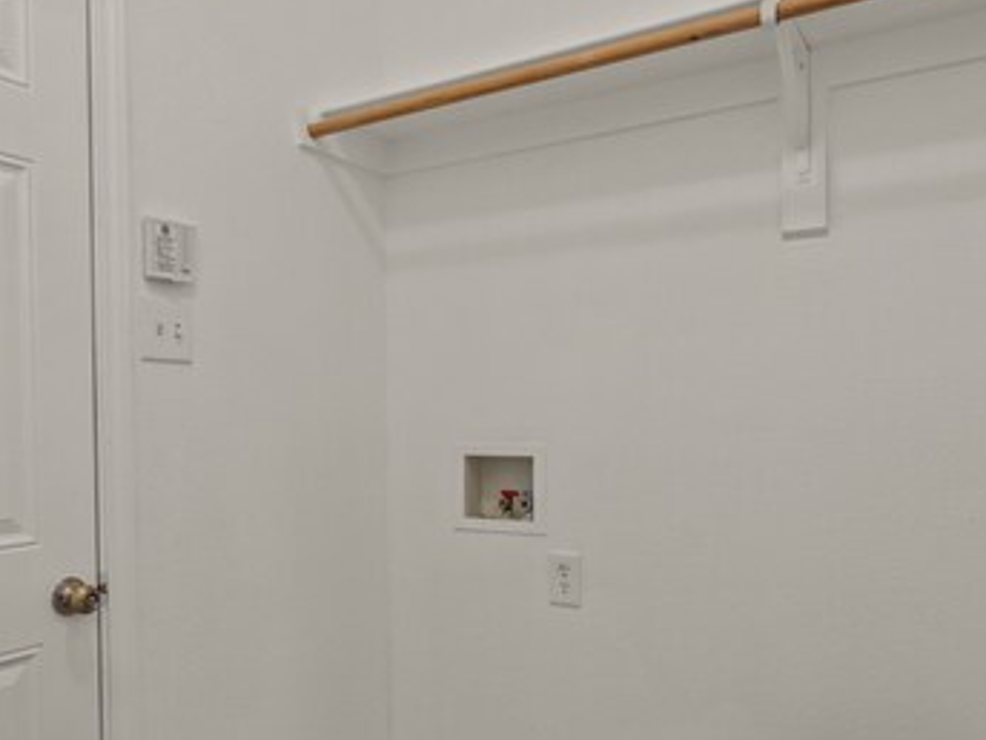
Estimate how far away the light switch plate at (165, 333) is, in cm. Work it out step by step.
Edge pixels: (164, 295), (164, 363)
Real size ≈ 12.3 cm
Apparent size = 363 − 295 = 68 px
Focal length ≈ 850 px
Distance = focal length × real size / apparent size = 850 × 12.3 / 68 = 153.8 cm
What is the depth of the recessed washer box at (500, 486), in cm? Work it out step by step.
Edge pixels: (459, 496), (541, 497)
Real size ≈ 19.2 cm
Apparent size = √((541 − 459)² + (497 − 496)²) = 82 px
Distance = focal length × real size / apparent size = 850 × 19.2 / 82 = 199.0 cm
